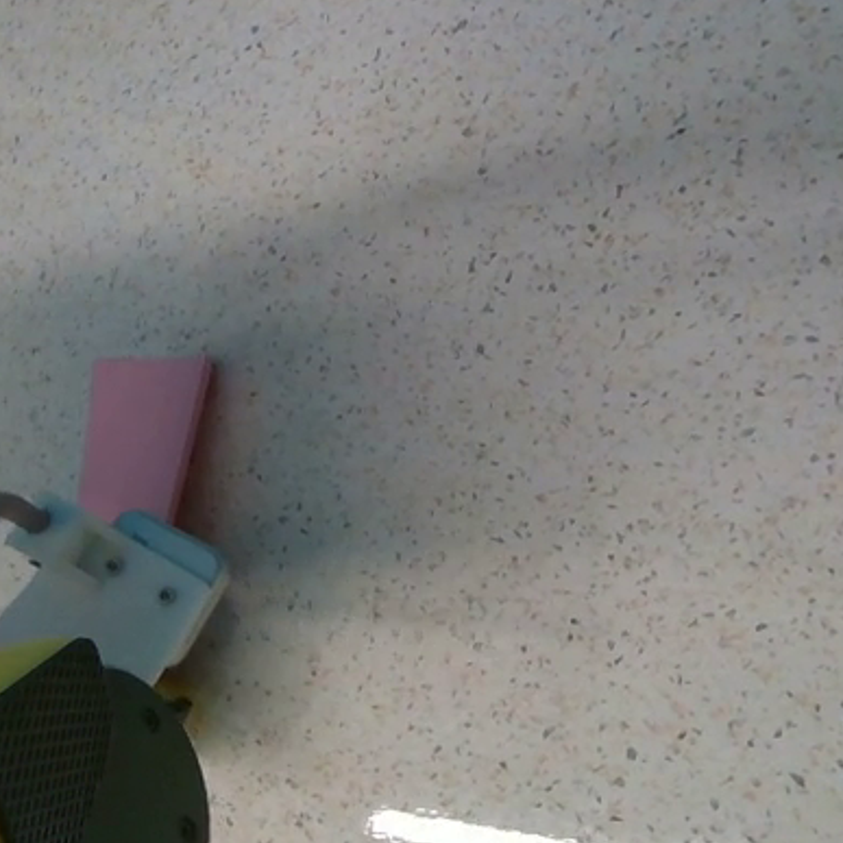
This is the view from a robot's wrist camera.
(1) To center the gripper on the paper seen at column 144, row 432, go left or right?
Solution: left
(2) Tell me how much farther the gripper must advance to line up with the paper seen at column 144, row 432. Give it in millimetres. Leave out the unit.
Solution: 260
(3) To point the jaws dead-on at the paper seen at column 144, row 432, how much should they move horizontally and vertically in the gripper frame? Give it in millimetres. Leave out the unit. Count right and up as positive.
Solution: [-149, -124]
